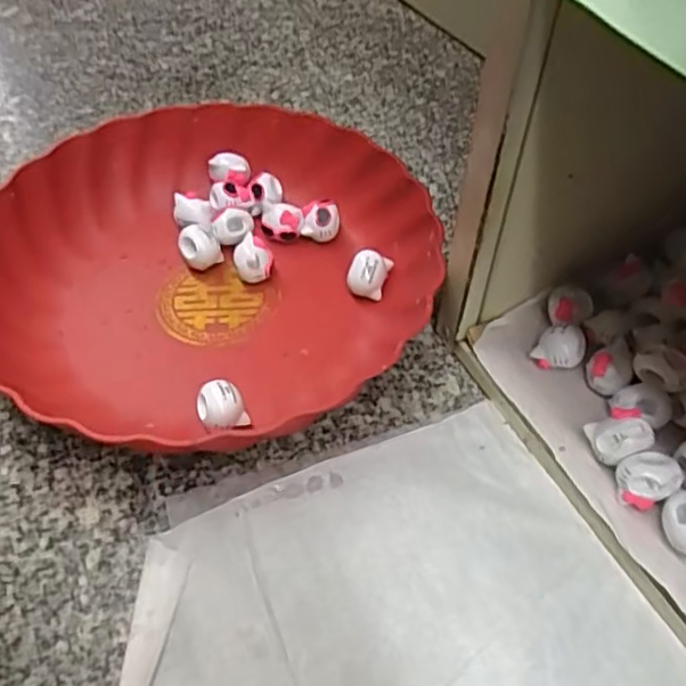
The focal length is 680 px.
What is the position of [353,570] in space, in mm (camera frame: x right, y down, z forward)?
(5, 96, 287)

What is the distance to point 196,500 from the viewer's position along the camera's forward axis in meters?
0.311

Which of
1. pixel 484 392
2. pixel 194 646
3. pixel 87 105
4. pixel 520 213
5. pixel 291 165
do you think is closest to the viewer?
pixel 194 646

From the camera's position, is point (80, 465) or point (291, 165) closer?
point (80, 465)

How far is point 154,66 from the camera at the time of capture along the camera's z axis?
0.557 meters

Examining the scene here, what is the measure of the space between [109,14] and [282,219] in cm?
35.9

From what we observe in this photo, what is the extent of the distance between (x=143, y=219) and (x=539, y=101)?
0.866 ft

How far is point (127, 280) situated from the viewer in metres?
0.398

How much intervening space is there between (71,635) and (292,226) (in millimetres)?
243

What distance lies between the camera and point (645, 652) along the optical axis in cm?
26.9

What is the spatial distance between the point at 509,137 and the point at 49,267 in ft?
0.883

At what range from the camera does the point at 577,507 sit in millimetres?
299

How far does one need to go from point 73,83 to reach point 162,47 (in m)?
0.081

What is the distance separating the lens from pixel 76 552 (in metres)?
0.296

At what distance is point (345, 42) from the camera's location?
0.574 m

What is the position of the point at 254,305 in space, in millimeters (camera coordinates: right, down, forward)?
(-50, -21, 386)

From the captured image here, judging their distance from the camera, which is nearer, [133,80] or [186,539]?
[186,539]

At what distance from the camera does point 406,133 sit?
0.493m

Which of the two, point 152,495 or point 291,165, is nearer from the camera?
point 152,495

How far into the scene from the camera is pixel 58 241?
40.2cm

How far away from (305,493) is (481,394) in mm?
104

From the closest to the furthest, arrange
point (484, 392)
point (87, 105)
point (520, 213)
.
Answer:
point (520, 213), point (484, 392), point (87, 105)

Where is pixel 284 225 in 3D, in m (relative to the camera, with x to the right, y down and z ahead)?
(-0.035, -0.071, 0.407)
